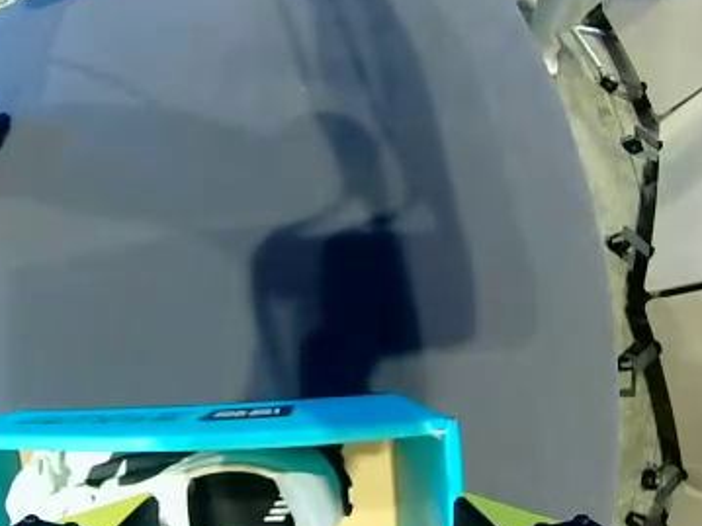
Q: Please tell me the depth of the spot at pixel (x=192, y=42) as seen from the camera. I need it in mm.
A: 388 millimeters
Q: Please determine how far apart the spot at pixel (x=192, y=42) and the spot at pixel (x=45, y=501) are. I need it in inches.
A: 18.1 inches
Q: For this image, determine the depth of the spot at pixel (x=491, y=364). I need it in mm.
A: 333 millimeters
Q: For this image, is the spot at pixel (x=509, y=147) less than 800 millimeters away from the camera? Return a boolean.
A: True
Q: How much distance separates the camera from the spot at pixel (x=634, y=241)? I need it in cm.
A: 112.0 centimeters
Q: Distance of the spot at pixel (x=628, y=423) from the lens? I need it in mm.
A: 1099 millimeters
